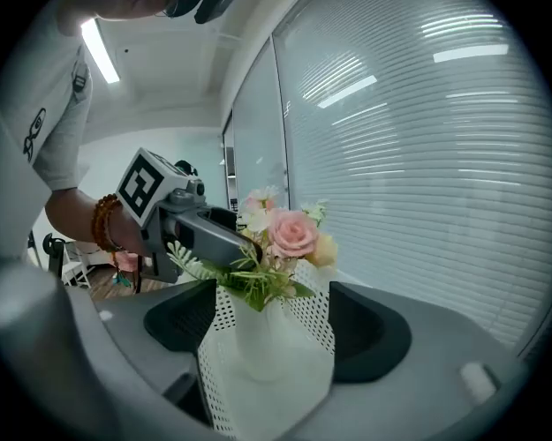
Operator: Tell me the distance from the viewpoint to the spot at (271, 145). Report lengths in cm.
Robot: 84.7 centimetres
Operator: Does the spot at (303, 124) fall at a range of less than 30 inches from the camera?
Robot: yep
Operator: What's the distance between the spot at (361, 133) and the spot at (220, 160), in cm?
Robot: 278.1 centimetres
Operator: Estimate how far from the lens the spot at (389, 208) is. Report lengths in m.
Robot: 0.338 metres
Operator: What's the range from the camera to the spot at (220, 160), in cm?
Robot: 252.0 centimetres
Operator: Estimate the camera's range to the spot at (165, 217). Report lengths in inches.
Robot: 4.4 inches
